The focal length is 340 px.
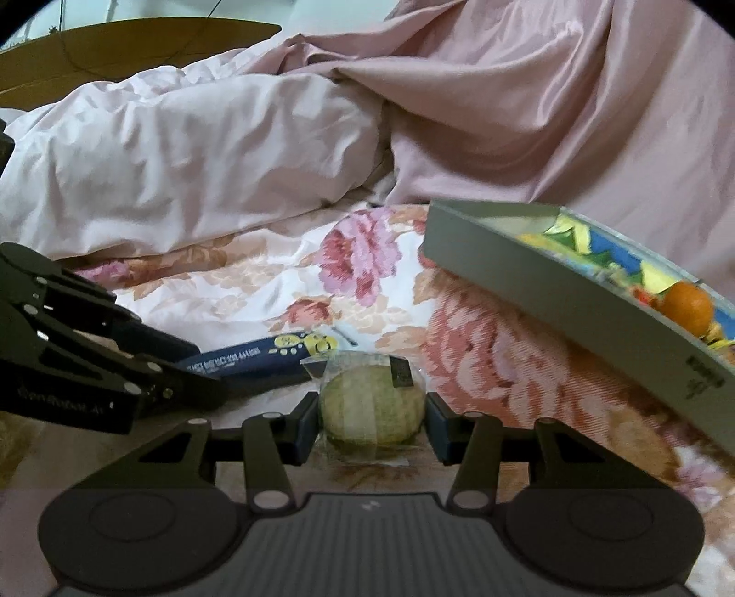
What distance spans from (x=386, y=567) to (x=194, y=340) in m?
0.215

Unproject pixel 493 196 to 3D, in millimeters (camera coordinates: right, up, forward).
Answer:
(154, 156, 394)

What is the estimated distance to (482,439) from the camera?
8.2 centimetres

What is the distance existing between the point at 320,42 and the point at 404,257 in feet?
1.299

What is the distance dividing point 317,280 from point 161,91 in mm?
475

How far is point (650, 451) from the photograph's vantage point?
12.8cm

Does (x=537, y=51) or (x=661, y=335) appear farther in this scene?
(x=537, y=51)

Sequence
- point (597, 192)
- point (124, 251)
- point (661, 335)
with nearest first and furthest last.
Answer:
point (661, 335)
point (124, 251)
point (597, 192)

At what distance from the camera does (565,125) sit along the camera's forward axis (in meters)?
0.316

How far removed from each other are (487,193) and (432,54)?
247 millimetres

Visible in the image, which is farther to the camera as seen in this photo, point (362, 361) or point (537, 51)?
point (537, 51)

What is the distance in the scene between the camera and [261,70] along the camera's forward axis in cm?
36.6

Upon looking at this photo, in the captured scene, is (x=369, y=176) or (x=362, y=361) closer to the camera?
(x=362, y=361)

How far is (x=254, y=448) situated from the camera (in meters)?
0.077

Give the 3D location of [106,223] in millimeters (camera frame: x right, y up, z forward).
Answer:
(-229, 83, 220)

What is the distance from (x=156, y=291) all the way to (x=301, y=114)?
0.224 meters

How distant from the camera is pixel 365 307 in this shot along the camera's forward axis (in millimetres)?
269

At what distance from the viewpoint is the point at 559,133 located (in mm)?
324

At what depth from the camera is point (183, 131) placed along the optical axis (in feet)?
0.774

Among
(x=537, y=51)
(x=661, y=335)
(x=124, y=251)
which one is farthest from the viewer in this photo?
(x=537, y=51)

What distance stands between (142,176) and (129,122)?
5.7 centimetres

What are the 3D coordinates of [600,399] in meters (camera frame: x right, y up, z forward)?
(0.127, -0.045, 0.155)

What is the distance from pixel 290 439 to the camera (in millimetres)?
94
